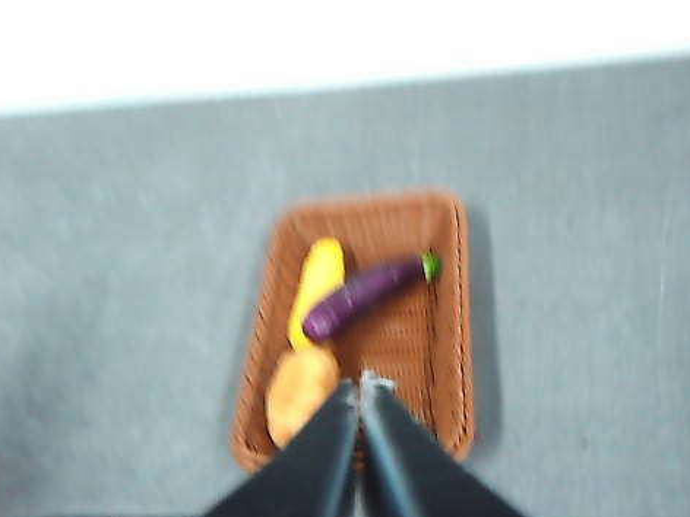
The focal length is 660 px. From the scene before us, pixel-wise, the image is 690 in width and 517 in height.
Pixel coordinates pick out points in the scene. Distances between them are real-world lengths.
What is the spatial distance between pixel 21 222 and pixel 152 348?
0.296m

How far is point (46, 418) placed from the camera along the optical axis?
645 mm

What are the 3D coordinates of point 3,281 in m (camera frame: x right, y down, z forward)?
(-0.392, 0.026, 0.777)

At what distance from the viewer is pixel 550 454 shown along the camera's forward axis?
1.719ft

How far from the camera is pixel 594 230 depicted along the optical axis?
659mm

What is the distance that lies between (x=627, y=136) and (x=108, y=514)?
64.9 centimetres

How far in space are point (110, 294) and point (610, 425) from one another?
0.522 meters

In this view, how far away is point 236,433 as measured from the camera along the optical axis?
0.519 metres

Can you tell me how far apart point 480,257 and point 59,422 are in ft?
1.441

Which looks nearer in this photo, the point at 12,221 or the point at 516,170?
the point at 516,170

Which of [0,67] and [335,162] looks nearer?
[335,162]

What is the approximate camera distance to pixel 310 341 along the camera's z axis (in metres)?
0.555

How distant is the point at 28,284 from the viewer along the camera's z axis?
0.765 metres

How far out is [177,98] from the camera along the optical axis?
3.092 feet

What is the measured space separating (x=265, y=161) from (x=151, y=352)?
281 mm

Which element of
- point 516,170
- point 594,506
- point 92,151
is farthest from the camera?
point 92,151

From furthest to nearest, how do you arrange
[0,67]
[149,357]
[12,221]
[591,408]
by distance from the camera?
1. [0,67]
2. [12,221]
3. [149,357]
4. [591,408]

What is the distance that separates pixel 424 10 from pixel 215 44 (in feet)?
0.929

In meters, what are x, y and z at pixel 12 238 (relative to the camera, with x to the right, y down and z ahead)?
(-0.404, -0.024, 0.821)

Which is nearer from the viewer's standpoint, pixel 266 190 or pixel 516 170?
pixel 516 170

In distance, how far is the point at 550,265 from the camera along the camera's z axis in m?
0.641

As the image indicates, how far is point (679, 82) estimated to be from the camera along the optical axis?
0.768m

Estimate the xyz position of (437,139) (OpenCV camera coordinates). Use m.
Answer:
(0.111, -0.143, 0.788)
